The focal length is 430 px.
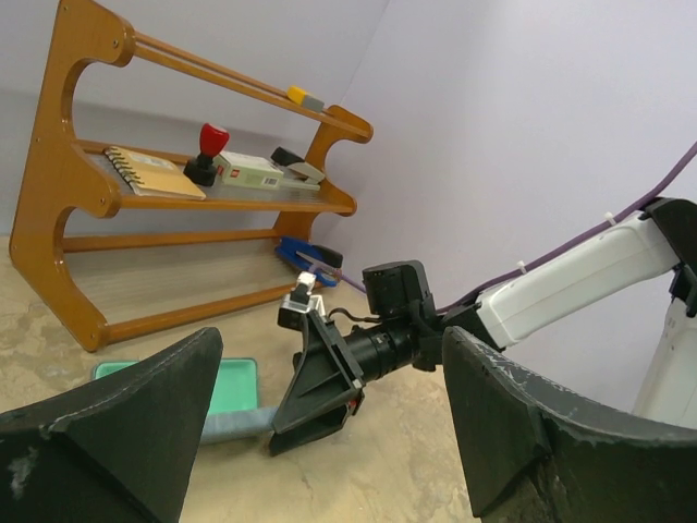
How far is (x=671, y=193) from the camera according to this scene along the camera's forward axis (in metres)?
0.62

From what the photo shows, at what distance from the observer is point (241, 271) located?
0.72 m

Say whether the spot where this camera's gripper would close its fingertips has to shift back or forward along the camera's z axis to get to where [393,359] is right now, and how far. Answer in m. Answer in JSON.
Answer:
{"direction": "forward", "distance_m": 0.306}

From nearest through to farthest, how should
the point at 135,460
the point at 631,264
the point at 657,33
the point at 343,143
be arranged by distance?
the point at 135,460, the point at 631,264, the point at 657,33, the point at 343,143

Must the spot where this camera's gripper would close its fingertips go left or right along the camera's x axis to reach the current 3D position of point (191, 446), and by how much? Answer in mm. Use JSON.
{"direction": "left", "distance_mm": 38}

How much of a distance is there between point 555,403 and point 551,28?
2.580 feet

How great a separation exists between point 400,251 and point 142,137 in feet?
1.63

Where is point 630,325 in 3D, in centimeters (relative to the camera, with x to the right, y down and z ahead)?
(43.8, 9.5, 66.5)

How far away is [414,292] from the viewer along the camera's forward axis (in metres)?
0.45

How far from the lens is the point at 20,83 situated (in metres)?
0.47

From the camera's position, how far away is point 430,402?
26.01 inches

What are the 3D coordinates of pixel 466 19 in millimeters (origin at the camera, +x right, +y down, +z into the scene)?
(203, -442, 755)

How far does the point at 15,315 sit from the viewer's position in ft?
1.42

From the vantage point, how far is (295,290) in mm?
503

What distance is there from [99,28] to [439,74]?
58.3 centimetres

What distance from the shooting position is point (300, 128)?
0.84 metres

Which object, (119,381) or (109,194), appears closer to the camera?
(119,381)

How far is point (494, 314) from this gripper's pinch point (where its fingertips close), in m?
0.32

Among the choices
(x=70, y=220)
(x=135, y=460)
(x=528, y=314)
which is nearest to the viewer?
(x=135, y=460)

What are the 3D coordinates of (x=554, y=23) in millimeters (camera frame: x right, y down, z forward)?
(328, -395, 684)

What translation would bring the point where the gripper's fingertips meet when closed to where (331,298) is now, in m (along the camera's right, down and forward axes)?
(-0.034, 0.037, 0.661)

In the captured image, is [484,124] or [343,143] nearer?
[484,124]

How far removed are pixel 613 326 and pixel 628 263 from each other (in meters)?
0.36

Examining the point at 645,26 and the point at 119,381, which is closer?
the point at 119,381

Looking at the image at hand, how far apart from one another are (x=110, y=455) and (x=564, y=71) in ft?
2.62

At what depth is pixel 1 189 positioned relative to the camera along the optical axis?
20.14 inches

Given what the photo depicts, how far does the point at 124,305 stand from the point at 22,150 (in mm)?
221
